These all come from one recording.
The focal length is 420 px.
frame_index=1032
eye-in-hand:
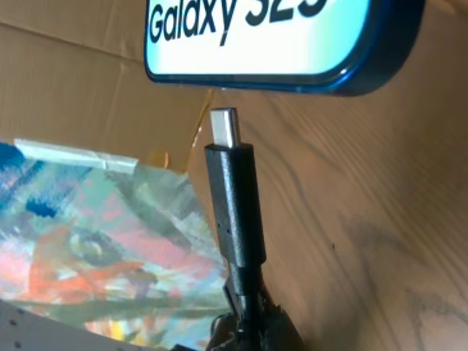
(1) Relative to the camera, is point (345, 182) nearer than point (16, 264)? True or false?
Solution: true
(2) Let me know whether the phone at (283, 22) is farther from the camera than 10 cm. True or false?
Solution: false
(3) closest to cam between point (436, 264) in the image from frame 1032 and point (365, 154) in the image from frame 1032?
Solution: point (436, 264) in the image from frame 1032
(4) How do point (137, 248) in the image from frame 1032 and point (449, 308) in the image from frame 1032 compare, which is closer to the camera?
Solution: point (449, 308) in the image from frame 1032
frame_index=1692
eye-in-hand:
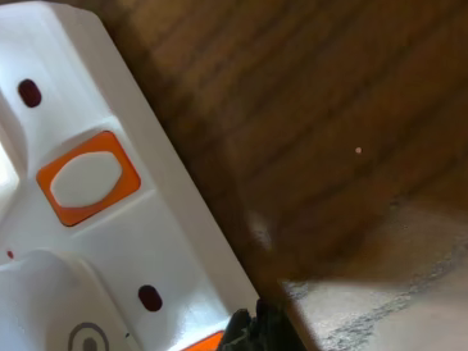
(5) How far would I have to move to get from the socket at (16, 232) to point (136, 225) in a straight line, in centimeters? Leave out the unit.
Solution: 3.2
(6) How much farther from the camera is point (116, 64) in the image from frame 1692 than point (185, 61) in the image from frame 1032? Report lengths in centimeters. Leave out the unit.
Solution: 2.0
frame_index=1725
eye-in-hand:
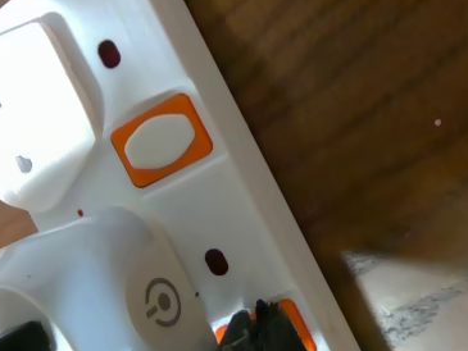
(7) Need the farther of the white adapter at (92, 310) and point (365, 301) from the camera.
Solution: point (365, 301)
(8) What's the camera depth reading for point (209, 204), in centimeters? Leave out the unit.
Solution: 9.8
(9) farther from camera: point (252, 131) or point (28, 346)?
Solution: point (252, 131)
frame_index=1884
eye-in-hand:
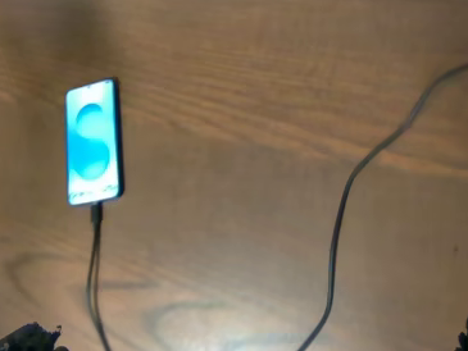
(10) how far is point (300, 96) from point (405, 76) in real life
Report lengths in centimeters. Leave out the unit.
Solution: 11.2
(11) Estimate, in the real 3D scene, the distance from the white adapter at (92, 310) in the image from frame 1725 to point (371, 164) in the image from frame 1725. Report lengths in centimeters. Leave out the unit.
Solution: 6.9
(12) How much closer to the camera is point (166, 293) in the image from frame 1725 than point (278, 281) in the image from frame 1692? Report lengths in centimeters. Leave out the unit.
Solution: 2.8
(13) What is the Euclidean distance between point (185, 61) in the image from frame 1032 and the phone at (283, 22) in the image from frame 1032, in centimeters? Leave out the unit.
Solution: 3.3
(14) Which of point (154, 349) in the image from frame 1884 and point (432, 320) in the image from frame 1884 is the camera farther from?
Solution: point (154, 349) in the image from frame 1884
